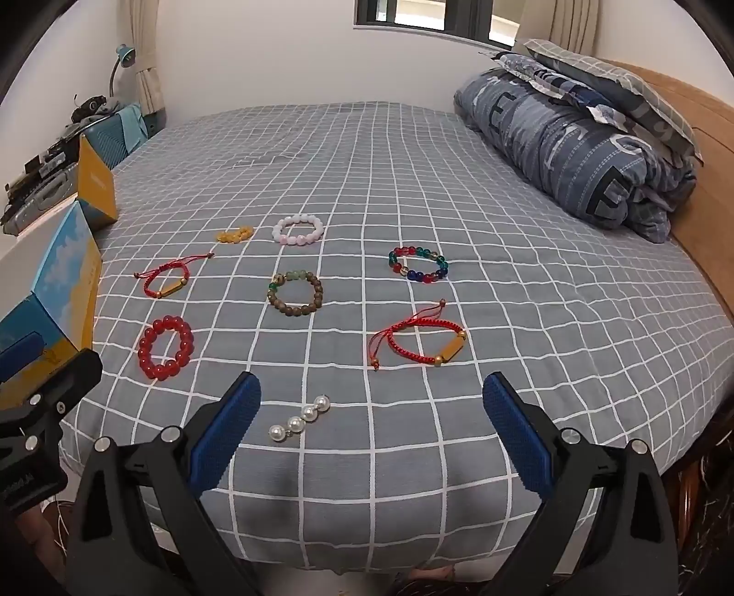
Operator: Taking depth into account, what's the distance between pixel (388, 254) and pixel (560, 212)?
Robot: approximately 45.4 centimetres
Operator: Estimate depth: pixel (191, 241).
Robot: approximately 33.7 centimetres
Operator: Say the depth of pixel (560, 212).
Robot: approximately 50.9 centimetres
Operator: Depth reading at pixel (419, 211)?
Robot: approximately 42.4 centimetres
Operator: How far from the camera would you say pixel (535, 169) is?
Robot: approximately 59.6 centimetres
Operator: For this image, determine the depth of pixel (368, 133).
Robot: approximately 80.1 centimetres
Operator: I'd like the distance from the camera to pixel (341, 402).
Robot: approximately 19.9 centimetres
Operator: From this vantage point, how far off is pixel (388, 254)?
Robot: approximately 33.4 centimetres
